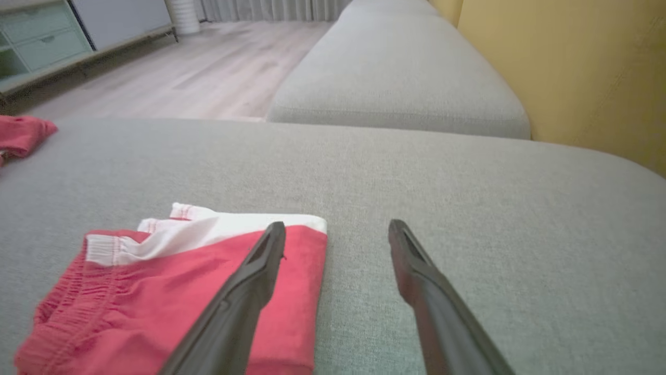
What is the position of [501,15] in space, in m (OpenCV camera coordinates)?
(0.496, -0.568, 0.725)

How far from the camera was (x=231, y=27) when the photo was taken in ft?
9.642

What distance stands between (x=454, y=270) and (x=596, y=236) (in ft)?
0.482

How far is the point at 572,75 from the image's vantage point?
428 mm

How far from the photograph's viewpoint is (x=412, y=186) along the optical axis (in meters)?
0.262

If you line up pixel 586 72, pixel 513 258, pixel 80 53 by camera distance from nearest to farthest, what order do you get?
pixel 513 258 < pixel 586 72 < pixel 80 53

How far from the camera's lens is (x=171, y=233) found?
7.02 inches

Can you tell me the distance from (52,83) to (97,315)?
2.782 meters

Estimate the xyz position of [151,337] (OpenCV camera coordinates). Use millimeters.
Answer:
(-92, 65, 126)

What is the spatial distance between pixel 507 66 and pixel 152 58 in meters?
2.605

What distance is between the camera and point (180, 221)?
21.3cm

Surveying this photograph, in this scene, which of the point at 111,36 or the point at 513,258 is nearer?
the point at 513,258

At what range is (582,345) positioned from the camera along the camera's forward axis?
0.515 ft

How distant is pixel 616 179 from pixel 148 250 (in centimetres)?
48.1

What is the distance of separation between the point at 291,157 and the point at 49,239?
0.244 m

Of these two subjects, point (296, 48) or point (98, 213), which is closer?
point (98, 213)

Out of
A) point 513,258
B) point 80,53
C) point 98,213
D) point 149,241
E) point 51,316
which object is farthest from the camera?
point 80,53

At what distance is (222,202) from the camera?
0.810ft

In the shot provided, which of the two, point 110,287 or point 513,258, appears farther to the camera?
point 513,258

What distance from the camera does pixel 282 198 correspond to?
0.818ft

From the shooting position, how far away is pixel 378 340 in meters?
0.162

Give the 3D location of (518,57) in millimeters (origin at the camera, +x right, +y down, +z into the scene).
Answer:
(450, -366, 604)

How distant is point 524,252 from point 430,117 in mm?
355
